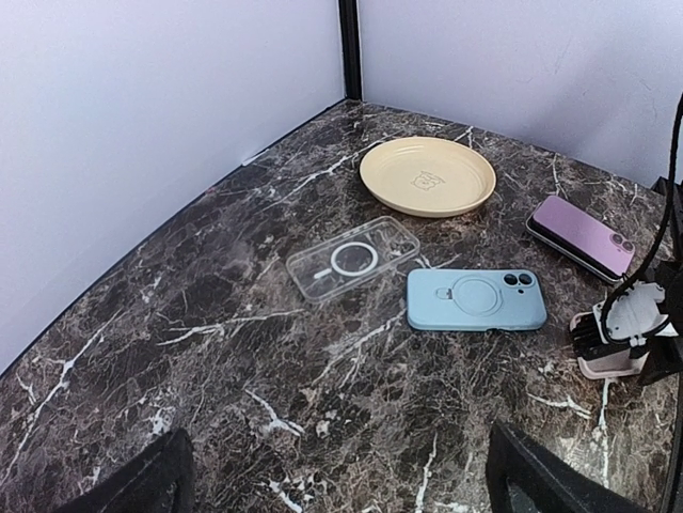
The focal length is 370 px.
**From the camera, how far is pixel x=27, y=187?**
Estimated at 342 mm.

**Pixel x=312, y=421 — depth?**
300 mm, roughly.

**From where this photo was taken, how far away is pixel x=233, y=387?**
It's 329 mm away.

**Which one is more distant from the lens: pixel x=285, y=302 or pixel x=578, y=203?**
That's pixel x=578, y=203.

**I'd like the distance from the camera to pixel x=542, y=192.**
495 mm or so.

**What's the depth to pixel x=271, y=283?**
The depth is 418 mm.

